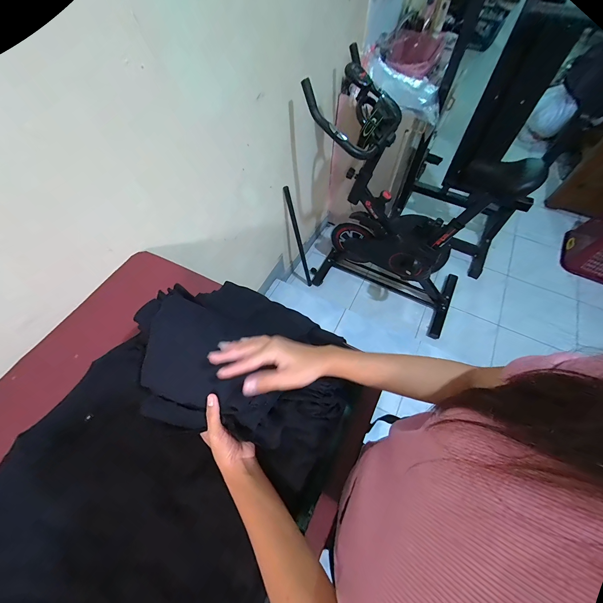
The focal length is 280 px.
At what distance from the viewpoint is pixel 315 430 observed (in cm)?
39.9

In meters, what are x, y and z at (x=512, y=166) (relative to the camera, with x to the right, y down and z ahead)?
(0.765, -0.490, 1.007)

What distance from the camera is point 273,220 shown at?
1237 millimetres

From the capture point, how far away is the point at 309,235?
1687 mm

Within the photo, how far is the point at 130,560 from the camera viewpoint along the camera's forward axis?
0.342 m

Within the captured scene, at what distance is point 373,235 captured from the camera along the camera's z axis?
142.4cm

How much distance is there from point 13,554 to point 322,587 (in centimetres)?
36.2

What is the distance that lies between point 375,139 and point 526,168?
56.2cm

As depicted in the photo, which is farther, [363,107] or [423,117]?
[423,117]

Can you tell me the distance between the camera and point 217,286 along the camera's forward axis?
629mm

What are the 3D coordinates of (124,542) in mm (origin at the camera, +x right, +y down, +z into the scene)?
(-223, 303, 350)

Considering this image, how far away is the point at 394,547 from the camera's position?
207 millimetres

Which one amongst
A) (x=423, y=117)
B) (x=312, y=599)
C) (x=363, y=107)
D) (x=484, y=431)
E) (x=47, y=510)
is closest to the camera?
(x=484, y=431)

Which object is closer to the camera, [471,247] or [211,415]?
[211,415]

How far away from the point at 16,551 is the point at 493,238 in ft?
7.666

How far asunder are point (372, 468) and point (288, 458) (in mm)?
115

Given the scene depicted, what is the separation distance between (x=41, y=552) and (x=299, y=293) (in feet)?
3.928

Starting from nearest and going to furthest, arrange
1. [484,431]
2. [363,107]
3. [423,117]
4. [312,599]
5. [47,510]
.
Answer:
[484,431] < [312,599] < [47,510] < [363,107] < [423,117]

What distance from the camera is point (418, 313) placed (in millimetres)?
1582

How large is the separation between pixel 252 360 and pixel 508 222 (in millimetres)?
2131

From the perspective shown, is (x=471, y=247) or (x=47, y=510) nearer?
(x=47, y=510)

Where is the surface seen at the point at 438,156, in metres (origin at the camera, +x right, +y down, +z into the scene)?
(1.108, -1.176, 2.253)

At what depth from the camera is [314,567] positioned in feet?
0.969
